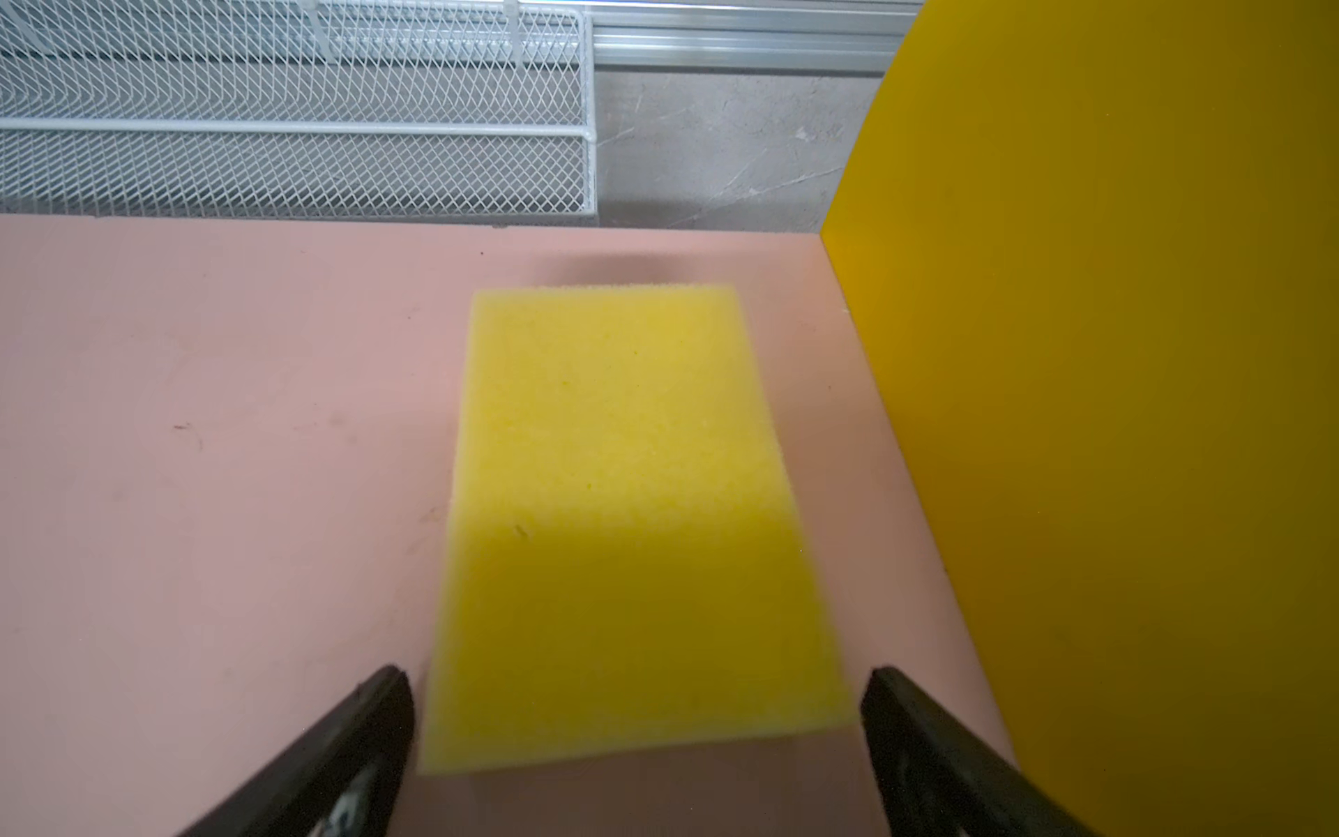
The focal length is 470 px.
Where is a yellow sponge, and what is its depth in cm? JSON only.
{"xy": [615, 506], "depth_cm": 9.4}
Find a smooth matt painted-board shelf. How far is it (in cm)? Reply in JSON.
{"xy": [218, 435], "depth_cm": 12.9}
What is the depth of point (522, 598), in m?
0.084
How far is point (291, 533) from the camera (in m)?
0.116
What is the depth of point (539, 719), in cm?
7.5
